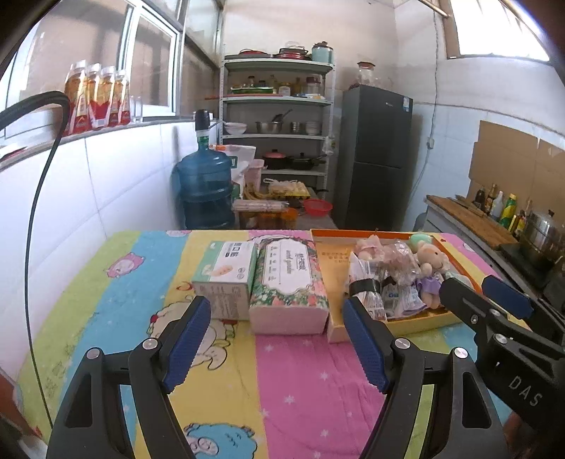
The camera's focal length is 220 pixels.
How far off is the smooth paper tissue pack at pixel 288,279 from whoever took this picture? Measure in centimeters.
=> 24.6 centimeters
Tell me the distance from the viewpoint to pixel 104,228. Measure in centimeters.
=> 43.1 centimeters
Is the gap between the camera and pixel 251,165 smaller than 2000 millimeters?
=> yes
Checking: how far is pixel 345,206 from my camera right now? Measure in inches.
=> 78.9 inches
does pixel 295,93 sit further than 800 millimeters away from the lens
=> yes
